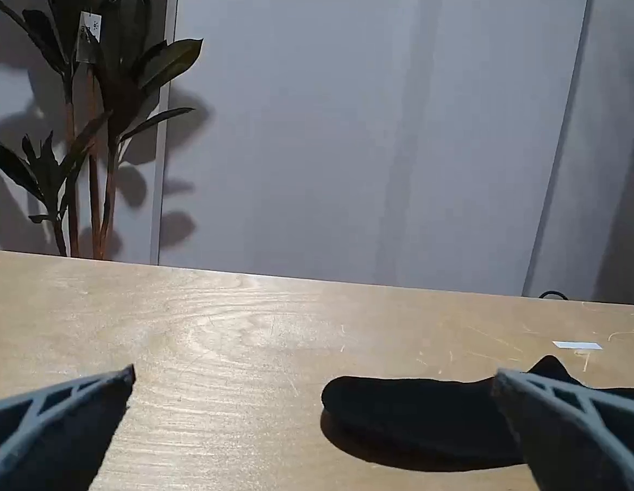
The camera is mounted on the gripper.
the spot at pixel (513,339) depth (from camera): 435 millimetres
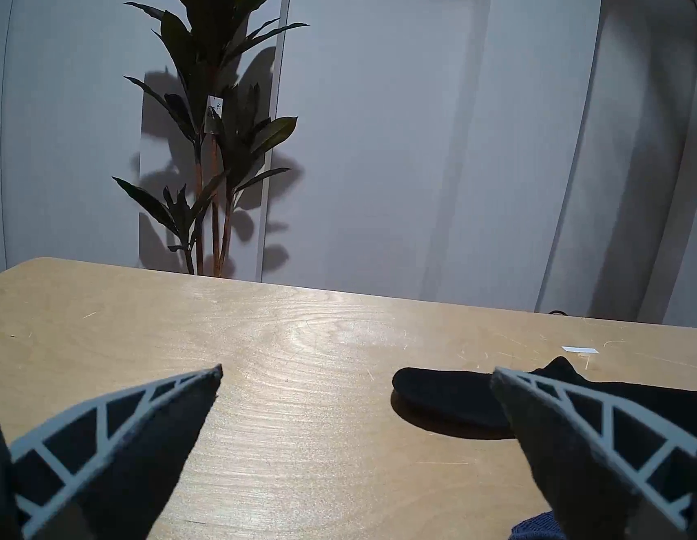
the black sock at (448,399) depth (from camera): 286 millimetres
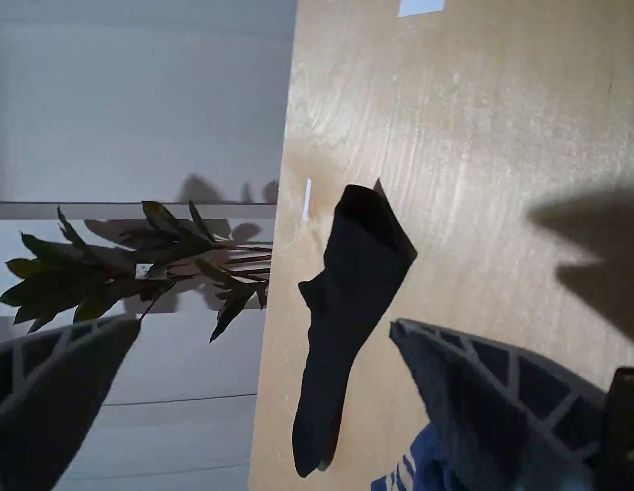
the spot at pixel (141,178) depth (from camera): 1693 millimetres
